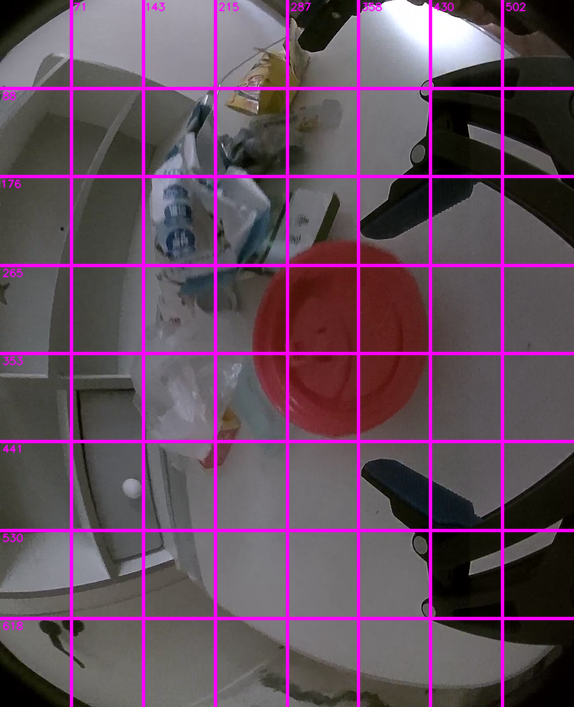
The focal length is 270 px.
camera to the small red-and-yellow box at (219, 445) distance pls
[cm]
20.7
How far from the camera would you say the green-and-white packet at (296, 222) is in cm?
17.0
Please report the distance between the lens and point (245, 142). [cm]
18.7
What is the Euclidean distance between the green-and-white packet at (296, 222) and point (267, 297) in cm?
5.7
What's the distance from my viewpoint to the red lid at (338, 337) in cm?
15.8
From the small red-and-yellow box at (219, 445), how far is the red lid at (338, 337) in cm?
13.2
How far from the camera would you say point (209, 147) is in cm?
16.2
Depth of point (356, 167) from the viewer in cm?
16.6
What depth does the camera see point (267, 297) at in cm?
16.6
